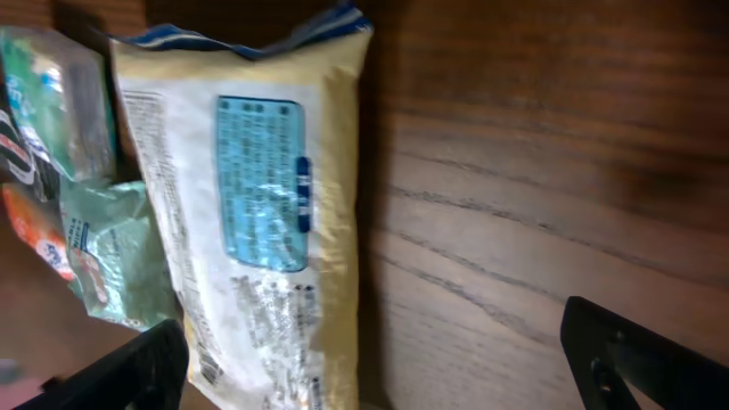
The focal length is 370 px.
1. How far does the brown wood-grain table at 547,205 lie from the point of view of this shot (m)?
0.121 m.
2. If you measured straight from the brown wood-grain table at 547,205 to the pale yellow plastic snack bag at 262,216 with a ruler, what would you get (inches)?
~3.8 in
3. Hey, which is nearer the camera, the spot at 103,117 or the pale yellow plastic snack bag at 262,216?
That's the pale yellow plastic snack bag at 262,216.
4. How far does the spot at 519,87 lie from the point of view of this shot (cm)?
Maybe 11.2 cm.
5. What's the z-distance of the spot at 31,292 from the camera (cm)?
Estimated at 44.5 cm.
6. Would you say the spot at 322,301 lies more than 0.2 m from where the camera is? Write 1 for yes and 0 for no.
0
